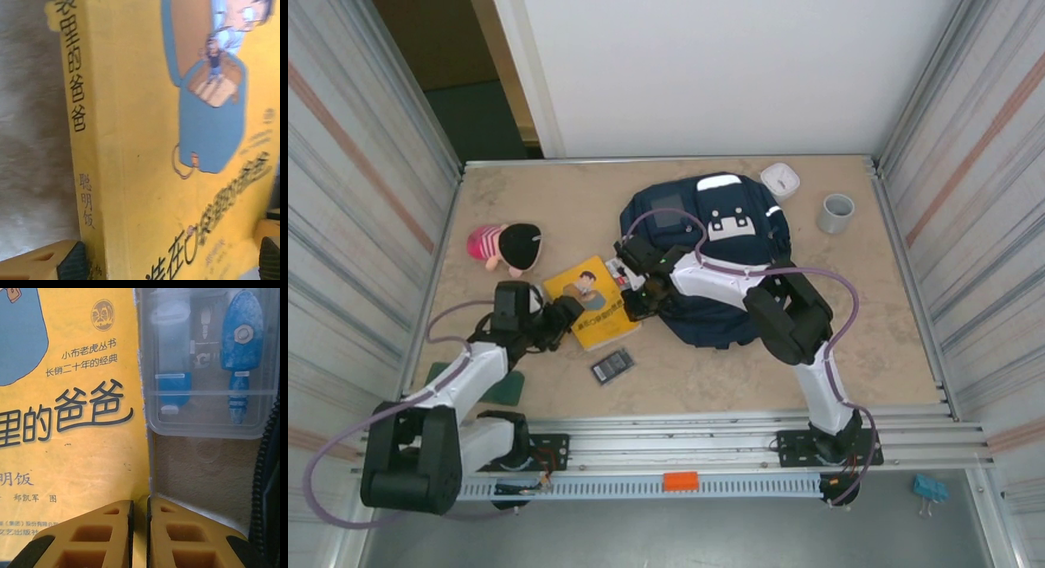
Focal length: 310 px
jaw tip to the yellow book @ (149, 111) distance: 4.5 cm
